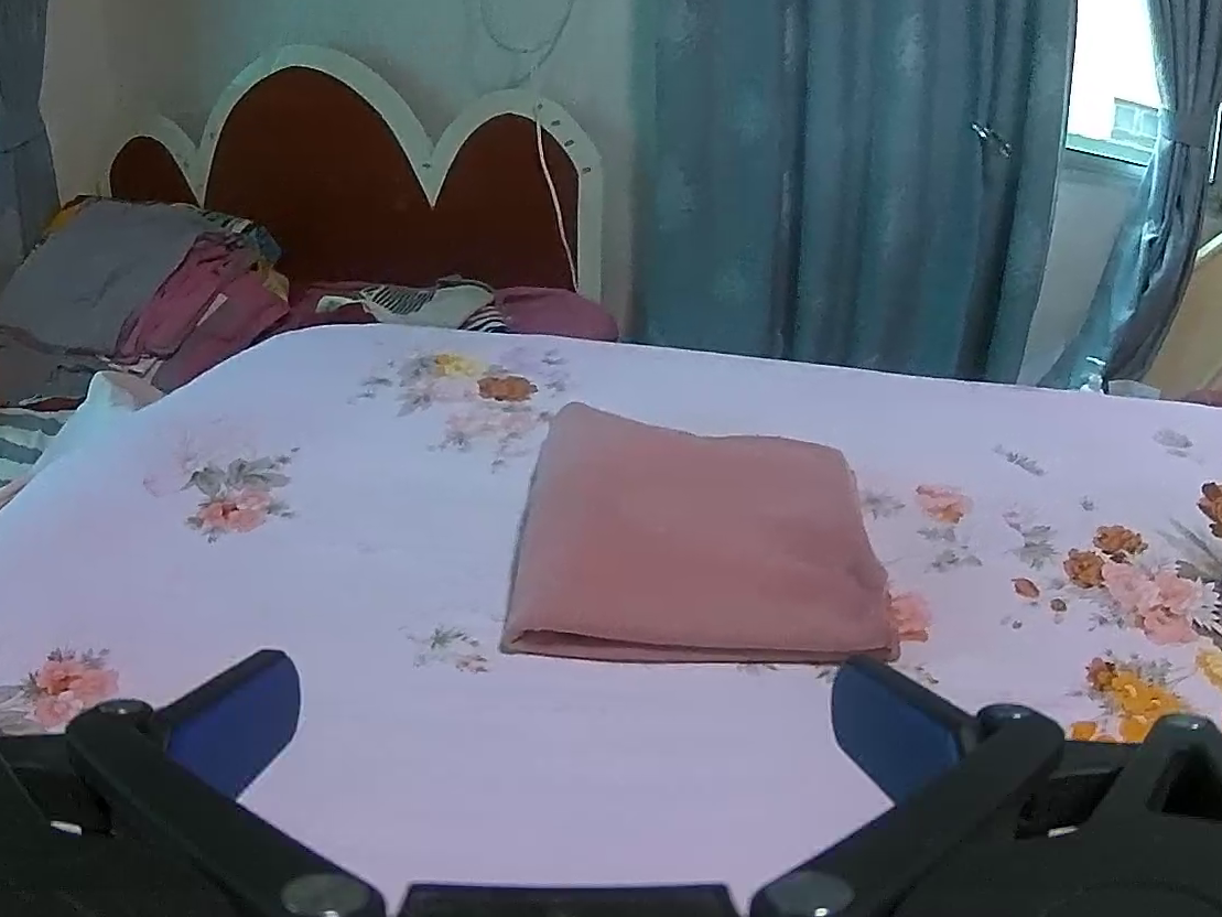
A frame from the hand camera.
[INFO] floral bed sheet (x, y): (368,553)
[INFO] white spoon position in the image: can't see any white spoon
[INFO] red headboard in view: yes
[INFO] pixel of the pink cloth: (689,541)
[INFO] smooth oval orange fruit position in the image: can't see any smooth oval orange fruit
